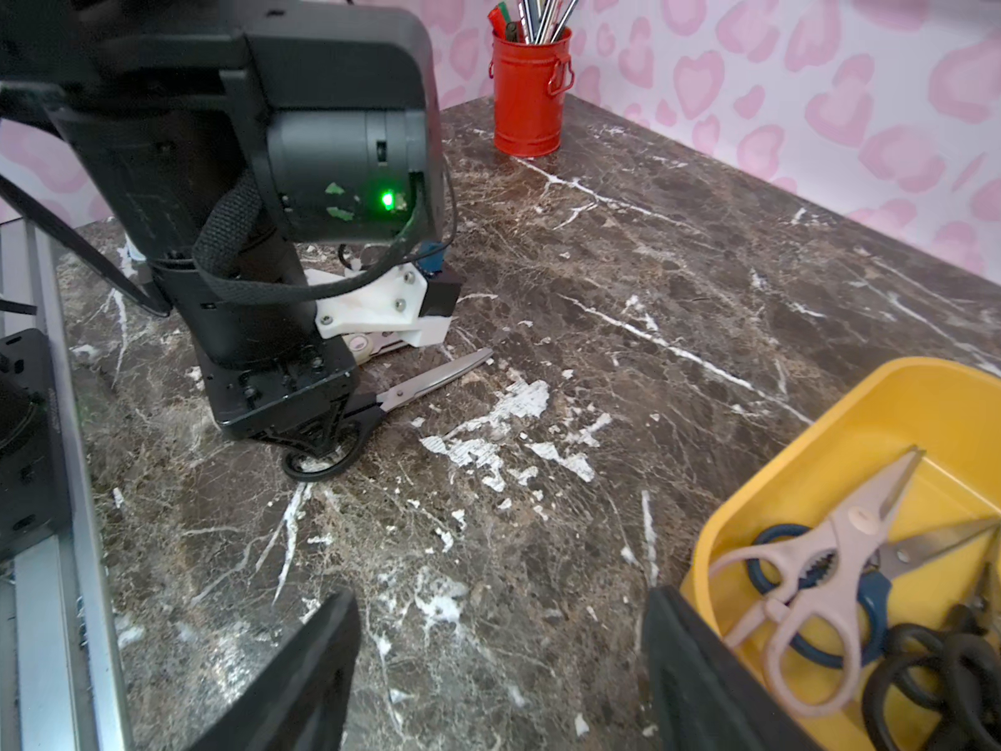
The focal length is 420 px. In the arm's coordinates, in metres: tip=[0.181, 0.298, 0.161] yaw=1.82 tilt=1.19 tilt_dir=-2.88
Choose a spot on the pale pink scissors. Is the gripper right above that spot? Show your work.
Pale pink scissors: at (851, 533)
Where the gripper would land: (500, 704)
Offset right in the image ~ 0.197 m
Offset up in the image ~ 0.073 m
Image right, in the arm's axes = (cos(yaw), sin(yaw)) = (cos(1.82), sin(1.82)) = (-0.247, 0.969)
Image up, in the arm's axes = (-sin(yaw), cos(yaw)) = (-0.969, -0.247)
Move = offset right * image right + offset up * image up = 0.197 * (-0.247, 0.969) + 0.073 * (-0.969, -0.247) = (-0.119, 0.173) m
New position = tip + move = (0.181, 0.298) + (-0.119, 0.173) = (0.062, 0.471) m
Distance to move = sqrt((-0.119)**2 + 0.173**2) = 0.210 m
Lined up (within 0.02 m)? 0.210 >= 0.02, so no
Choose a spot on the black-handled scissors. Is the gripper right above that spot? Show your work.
Black-handled scissors: at (367, 408)
Where the gripper would land: (500, 704)
Offset right in the image ~ -0.097 m
Offset up in the image ~ 0.161 m
Image right, in the arm's axes = (cos(yaw), sin(yaw)) = (cos(1.82), sin(1.82)) = (-0.247, 0.969)
Image up, in the arm's axes = (-sin(yaw), cos(yaw)) = (-0.969, -0.247)
Move = offset right * image right + offset up * image up = -0.097 * (-0.247, 0.969) + 0.161 * (-0.969, -0.247) = (-0.132, -0.134) m
New position = tip + move = (0.181, 0.298) + (-0.132, -0.134) = (0.049, 0.164) m
Distance to move = sqrt((-0.132)**2 + (-0.134)**2) = 0.188 m
Lined up (within 0.02 m)? 0.188 >= 0.02, so no
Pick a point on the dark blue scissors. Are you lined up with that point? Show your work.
Dark blue scissors: at (901, 556)
Where the gripper would land: (500, 704)
Offset right in the image ~ 0.229 m
Offset up in the image ~ 0.066 m
Image right, in the arm's axes = (cos(yaw), sin(yaw)) = (cos(1.82), sin(1.82)) = (-0.247, 0.969)
Image up, in the arm's axes = (-sin(yaw), cos(yaw)) = (-0.969, -0.247)
Move = offset right * image right + offset up * image up = 0.229 * (-0.247, 0.969) + 0.066 * (-0.969, -0.247) = (-0.121, 0.206) m
New position = tip + move = (0.181, 0.298) + (-0.121, 0.206) = (0.060, 0.504) m
Distance to move = sqrt((-0.121)**2 + 0.206**2) = 0.239 m
Lined up (within 0.02 m)? 0.239 >= 0.02, so no
